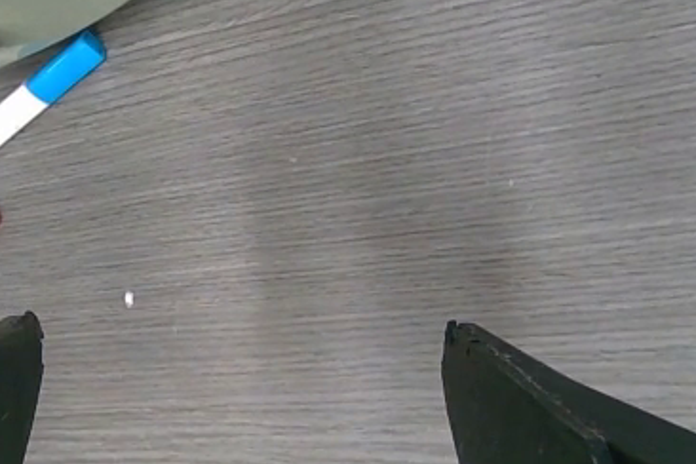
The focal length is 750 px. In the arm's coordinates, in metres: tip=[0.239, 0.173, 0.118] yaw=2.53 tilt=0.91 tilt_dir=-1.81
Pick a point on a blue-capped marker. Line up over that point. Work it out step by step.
Blue-capped marker: at (84, 54)
Spot straight below the gripper: (373, 293)
Error right in the image ≈ -0.103 m
Error up in the image ≈ 0.082 m
Image right, in the arm's axes = (cos(yaw), sin(yaw)) = (cos(2.53), sin(2.53)) = (-0.819, 0.574)
Image up, in the arm's axes = (-sin(yaw), cos(yaw)) = (-0.574, -0.819)
Move = error right × image right + error up × image up = -0.103 × (-0.819, 0.574) + 0.082 × (-0.574, -0.819) = (0.037, -0.126) m
Target = tip + move = (0.239, 0.173) + (0.037, -0.126) = (0.276, 0.047) m
Length of the move = √(0.037² + (-0.126)²) = 0.131 m
Lined up already (within 0.02 m)? 0.131 ≥ 0.02, so no
